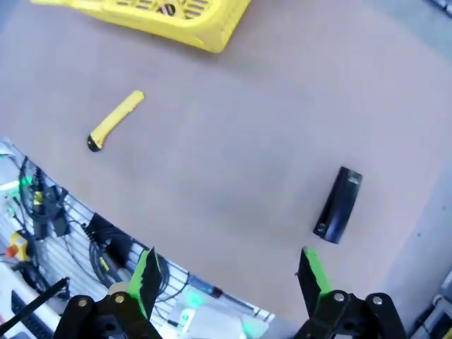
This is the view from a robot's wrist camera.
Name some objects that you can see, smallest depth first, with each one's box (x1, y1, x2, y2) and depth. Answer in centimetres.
1. yellow plastic basket: [31, 0, 251, 53], 21.6 cm
2. yellow utility knife: [88, 90, 144, 152], 43.0 cm

